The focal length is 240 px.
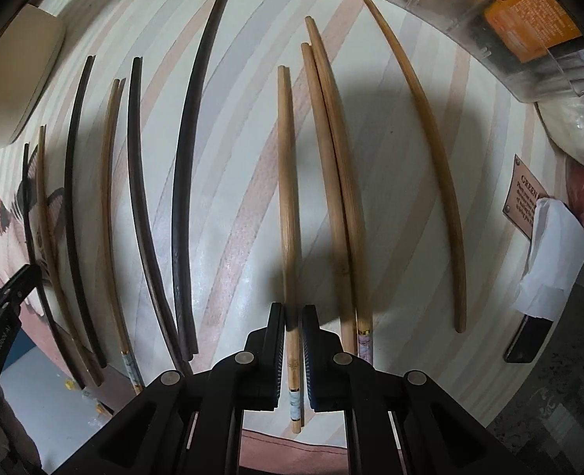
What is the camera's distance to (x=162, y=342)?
5.10 inches

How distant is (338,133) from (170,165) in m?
0.085

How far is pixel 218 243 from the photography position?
0.118m

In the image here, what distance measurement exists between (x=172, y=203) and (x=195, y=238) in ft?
0.074

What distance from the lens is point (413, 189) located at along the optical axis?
0.109 meters

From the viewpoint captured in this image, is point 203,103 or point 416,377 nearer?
point 416,377

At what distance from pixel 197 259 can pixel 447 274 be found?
13.8 cm

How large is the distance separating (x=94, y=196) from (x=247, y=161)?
100mm

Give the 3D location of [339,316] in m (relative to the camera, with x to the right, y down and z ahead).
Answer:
(0.025, 0.041, 0.122)

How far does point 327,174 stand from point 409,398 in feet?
0.317

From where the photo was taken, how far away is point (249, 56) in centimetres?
10.0

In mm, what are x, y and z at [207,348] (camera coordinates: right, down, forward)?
(-51, 66, 129)

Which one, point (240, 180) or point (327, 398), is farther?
point (240, 180)

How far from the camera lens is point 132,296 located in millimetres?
124

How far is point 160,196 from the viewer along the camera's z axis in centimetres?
11.5

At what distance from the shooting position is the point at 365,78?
0.326 feet

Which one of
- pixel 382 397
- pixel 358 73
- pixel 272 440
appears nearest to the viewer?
pixel 382 397

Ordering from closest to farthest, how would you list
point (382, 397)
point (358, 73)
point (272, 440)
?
point (382, 397), point (358, 73), point (272, 440)

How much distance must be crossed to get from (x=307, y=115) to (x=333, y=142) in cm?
1.9

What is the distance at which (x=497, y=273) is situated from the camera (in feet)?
0.382

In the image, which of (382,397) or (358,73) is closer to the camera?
(382,397)

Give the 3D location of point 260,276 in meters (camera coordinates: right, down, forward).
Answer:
(-0.016, 0.020, 0.121)

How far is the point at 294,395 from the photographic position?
0.411ft
